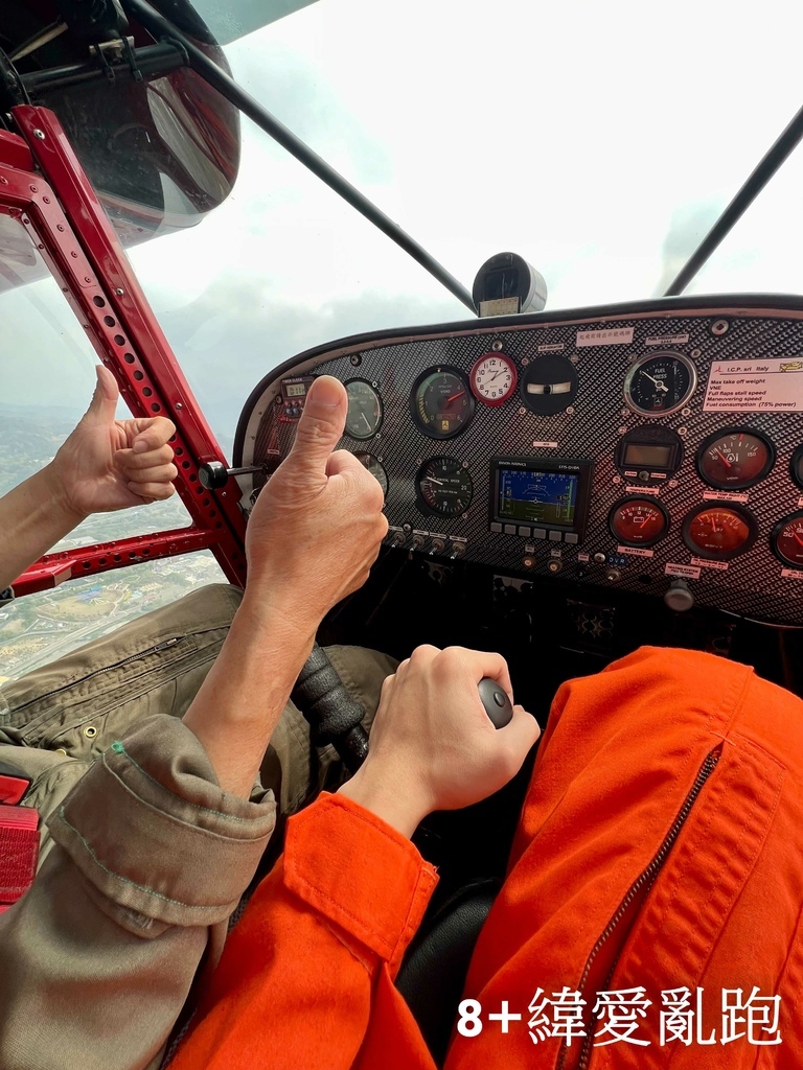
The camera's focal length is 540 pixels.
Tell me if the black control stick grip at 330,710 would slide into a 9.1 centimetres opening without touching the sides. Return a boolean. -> true
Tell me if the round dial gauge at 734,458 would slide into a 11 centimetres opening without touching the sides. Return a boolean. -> true
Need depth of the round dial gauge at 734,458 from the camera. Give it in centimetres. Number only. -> 44.8
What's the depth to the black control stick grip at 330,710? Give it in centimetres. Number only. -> 40.6
